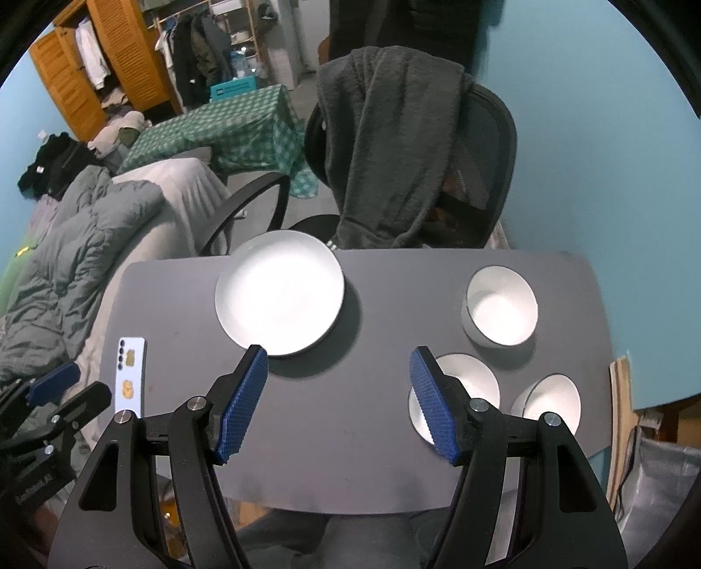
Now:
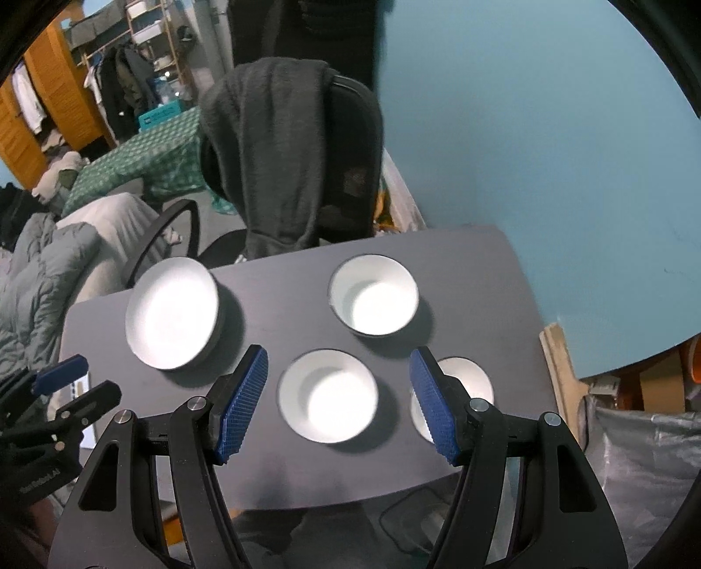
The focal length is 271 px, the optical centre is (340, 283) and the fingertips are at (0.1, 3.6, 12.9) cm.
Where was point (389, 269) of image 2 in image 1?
[516, 284]
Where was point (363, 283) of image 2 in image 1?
[484, 293]
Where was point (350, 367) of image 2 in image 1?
[467, 373]
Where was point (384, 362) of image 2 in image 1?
[498, 372]
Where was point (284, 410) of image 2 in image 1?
[411, 411]
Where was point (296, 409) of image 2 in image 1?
[416, 410]
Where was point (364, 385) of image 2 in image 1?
[485, 393]
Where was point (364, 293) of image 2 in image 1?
[484, 302]
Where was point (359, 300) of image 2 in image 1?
[479, 308]
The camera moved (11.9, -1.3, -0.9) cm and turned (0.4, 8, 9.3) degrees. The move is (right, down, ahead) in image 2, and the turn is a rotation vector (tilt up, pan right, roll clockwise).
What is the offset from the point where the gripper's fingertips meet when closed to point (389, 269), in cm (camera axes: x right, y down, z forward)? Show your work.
In image 1: (516, 284)
Lens distortion: too large to triangulate
Depth by eye ≈ 34.3 cm
Right of the camera = (x - centre x) × depth / focal length = (389 - 340) × 34.3 / 271 = 6.2 cm
Down from the camera = (y - centre y) × depth / focal length = (269 - 283) × 34.3 / 271 = -1.8 cm
From the fingertips = (right, down, depth) - fingertips = (6.2, -1.8, 34.3) - (0.1, 3.6, 12.9) = (6.1, -5.4, 21.4) cm
Between the fingers? no
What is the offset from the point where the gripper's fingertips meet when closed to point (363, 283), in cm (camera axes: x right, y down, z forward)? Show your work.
In image 1: (484, 293)
Lens distortion: too large to triangulate
Depth by eye ≈ 35.8 cm
Right of the camera = (x - centre x) × depth / focal length = (363 - 340) × 35.8 / 271 = 3.0 cm
Down from the camera = (y - centre y) × depth / focal length = (283 - 283) × 35.8 / 271 = 0.0 cm
From the fingertips = (right, down, depth) - fingertips = (3.0, 0.0, 35.8) - (0.1, 3.6, 12.9) = (2.9, -3.6, 22.9) cm
Between the fingers? no
